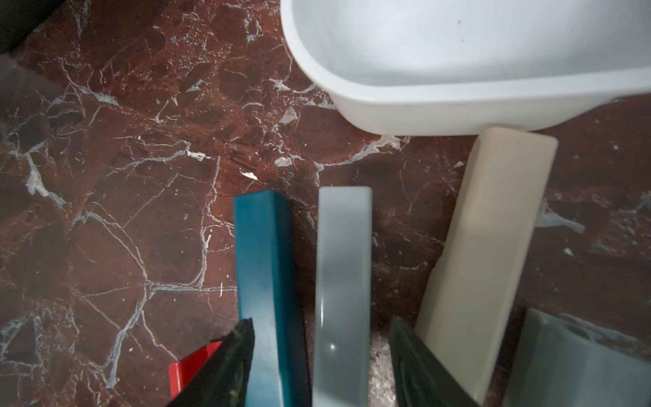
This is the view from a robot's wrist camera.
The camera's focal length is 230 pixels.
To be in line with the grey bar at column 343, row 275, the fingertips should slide 1 cm right.
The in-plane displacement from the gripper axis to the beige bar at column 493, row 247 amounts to 7 cm right and 3 cm up.
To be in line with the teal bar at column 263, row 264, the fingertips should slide 3 cm left.
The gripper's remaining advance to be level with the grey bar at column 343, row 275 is 2 cm.
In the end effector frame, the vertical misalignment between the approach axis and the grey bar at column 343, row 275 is 1 cm up.
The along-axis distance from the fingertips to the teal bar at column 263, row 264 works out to 3 cm.
